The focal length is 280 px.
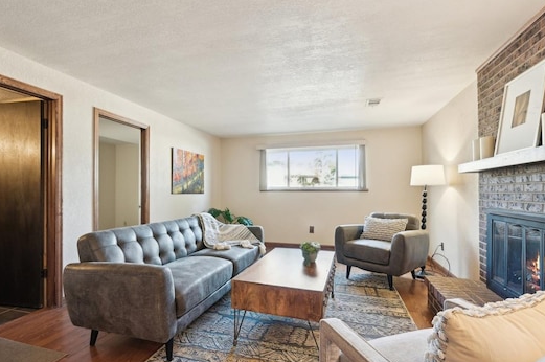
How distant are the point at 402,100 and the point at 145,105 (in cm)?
329

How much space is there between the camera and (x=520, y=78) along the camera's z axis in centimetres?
214

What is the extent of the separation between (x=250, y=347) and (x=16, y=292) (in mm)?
2421

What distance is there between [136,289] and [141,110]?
8.76 ft

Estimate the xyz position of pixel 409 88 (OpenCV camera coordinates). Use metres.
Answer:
(1.51, -1.02, 3.16)

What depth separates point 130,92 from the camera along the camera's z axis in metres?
3.17

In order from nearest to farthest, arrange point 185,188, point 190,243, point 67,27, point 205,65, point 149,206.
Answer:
point 67,27 → point 205,65 → point 190,243 → point 149,206 → point 185,188

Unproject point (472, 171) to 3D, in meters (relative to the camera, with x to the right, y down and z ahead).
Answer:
(1.85, -0.09, 2.66)

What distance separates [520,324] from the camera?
2.40 feet

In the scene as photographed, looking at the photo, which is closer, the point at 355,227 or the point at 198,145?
the point at 355,227

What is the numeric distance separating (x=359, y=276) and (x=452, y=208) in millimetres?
1449

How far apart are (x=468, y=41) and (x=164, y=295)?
2865 mm

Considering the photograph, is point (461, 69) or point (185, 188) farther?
point (185, 188)

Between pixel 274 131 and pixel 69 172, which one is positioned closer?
pixel 69 172

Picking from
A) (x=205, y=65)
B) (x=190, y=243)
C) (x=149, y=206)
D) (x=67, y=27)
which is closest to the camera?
(x=67, y=27)

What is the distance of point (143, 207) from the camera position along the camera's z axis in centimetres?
370

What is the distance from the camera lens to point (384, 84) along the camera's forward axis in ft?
9.93

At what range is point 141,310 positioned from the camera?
1.75m

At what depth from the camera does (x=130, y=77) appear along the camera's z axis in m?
2.77

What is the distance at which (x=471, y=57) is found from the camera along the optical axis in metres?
2.48

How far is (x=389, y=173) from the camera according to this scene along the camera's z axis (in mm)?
4998

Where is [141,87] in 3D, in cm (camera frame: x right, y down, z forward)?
(-143, -101, 302)

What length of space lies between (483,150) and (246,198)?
13.2 ft
